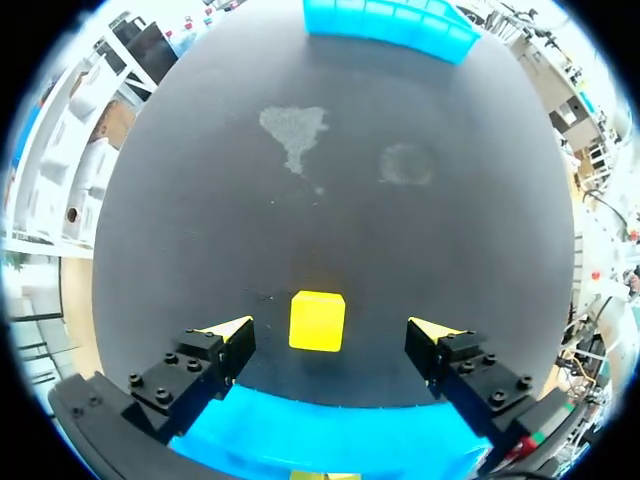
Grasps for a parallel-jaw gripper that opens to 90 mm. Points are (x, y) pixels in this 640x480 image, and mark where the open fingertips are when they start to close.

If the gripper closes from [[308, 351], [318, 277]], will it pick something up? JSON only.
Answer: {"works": true}

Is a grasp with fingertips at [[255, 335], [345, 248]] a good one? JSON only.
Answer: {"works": false, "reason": "slips"}

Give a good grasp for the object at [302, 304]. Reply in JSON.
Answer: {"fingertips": [[280, 313], [357, 317]]}

